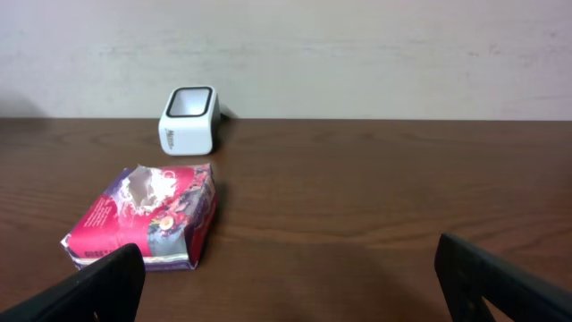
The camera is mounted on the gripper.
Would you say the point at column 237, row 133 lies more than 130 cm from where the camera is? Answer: no
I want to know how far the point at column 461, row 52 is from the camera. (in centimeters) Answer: 51.8 cm
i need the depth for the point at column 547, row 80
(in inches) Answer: 20.8 in
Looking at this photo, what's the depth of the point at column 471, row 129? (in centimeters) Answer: 54.1 cm
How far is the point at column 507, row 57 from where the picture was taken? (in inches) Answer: 20.2 in
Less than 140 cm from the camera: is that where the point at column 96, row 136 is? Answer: yes
